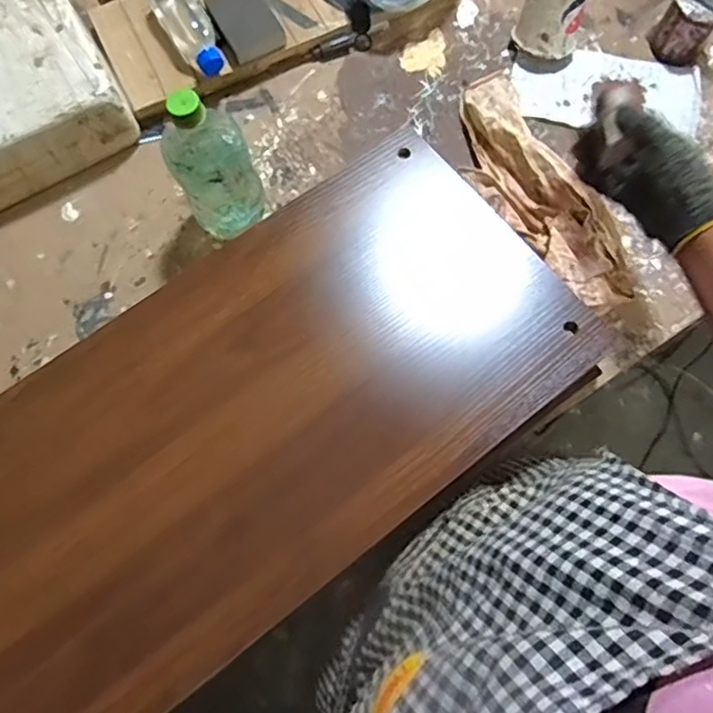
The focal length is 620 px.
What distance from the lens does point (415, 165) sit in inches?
25.61

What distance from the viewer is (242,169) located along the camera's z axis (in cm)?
61.0

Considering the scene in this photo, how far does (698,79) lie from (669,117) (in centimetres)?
5.4

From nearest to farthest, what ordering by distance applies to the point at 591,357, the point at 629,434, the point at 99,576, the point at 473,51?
the point at 99,576 < the point at 591,357 < the point at 473,51 < the point at 629,434

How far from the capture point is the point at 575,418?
144.8 cm

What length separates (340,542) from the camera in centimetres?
55.0

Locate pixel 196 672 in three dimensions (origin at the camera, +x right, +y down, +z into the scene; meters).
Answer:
(-0.128, 0.250, 0.517)

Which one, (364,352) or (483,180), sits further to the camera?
(483,180)

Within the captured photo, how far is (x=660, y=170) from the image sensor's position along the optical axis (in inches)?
21.14

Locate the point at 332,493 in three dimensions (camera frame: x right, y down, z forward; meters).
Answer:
(-0.022, 0.120, 0.560)

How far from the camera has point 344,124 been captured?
0.754 m

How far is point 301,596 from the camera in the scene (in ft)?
1.756

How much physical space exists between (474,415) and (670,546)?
1.033 feet

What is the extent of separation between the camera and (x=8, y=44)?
0.658 meters

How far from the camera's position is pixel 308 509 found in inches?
21.84

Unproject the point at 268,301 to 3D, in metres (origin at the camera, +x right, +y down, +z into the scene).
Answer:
(-0.085, -0.054, 0.588)

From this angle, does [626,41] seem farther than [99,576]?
Yes

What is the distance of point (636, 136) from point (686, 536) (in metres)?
0.400

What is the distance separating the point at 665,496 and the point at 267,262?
413 mm

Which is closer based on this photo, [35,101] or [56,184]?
[35,101]

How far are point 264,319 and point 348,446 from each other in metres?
0.142

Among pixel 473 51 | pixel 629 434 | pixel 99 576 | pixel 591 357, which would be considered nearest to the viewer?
pixel 99 576

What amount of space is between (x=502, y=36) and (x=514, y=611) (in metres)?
0.740
